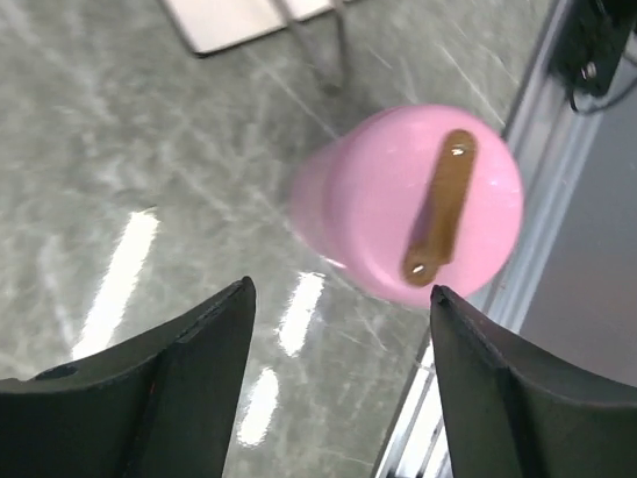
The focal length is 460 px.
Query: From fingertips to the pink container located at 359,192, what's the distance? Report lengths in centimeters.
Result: About 8.3 cm straight-line.
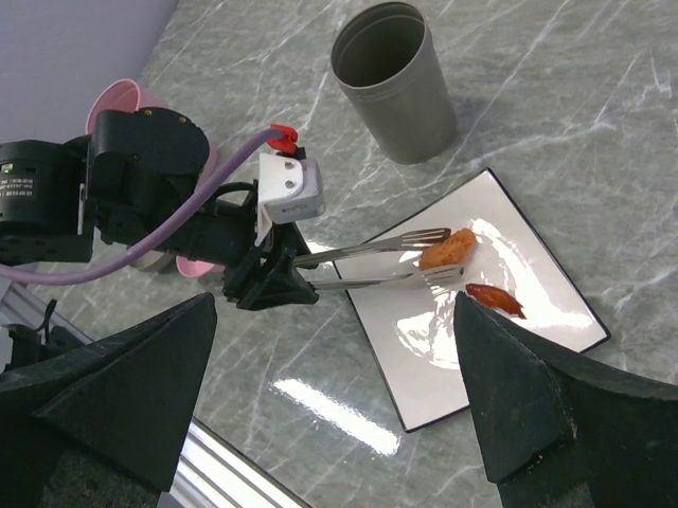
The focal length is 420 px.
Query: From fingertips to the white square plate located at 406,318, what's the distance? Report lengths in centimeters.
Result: About 32.6 cm straight-line.
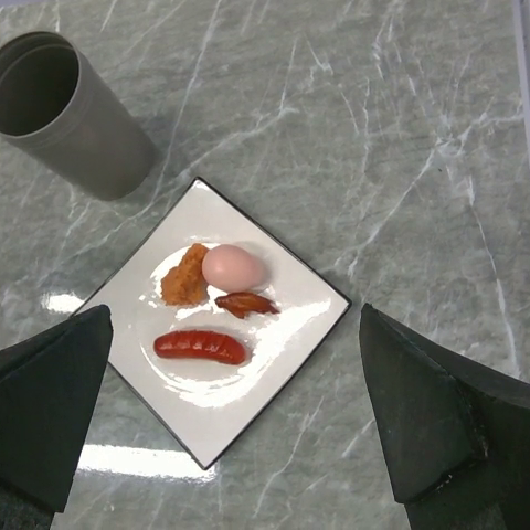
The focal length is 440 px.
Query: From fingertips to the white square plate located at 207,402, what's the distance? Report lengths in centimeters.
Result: About 30.7 cm straight-line.
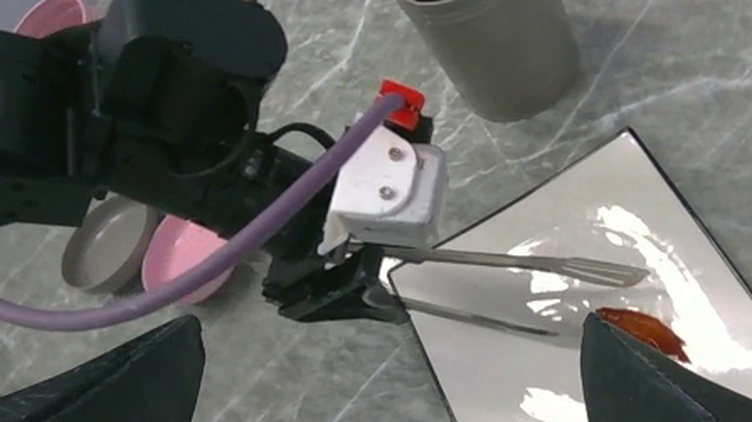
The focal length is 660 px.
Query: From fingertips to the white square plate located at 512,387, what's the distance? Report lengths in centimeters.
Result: About 33.0 cm straight-line.
